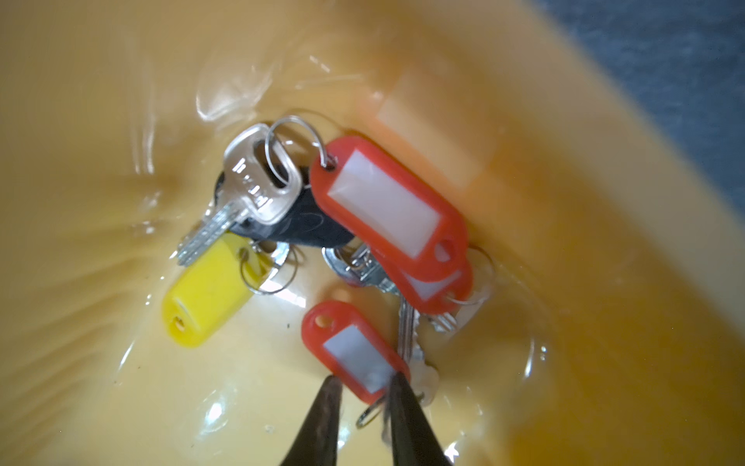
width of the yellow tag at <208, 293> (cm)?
2.1 cm

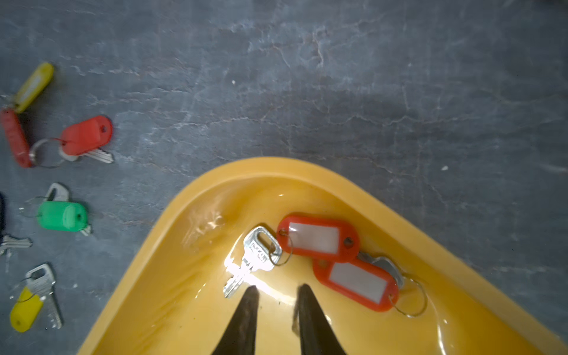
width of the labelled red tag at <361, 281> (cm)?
2.2 cm

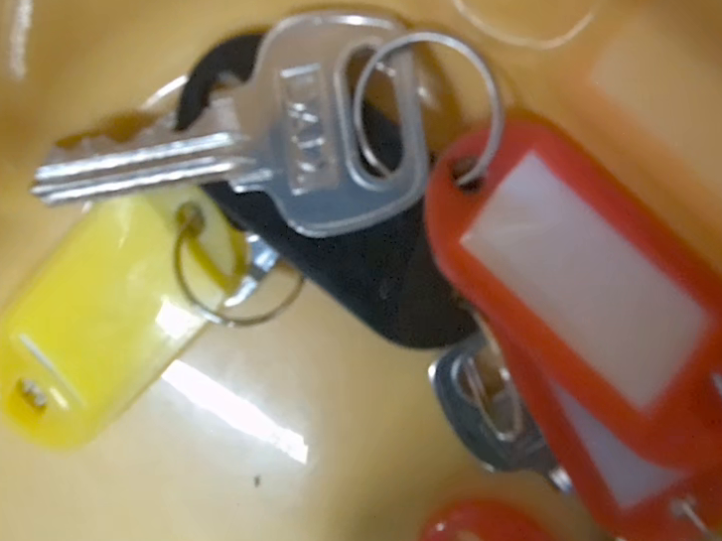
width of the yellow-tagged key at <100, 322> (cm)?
2.1 cm

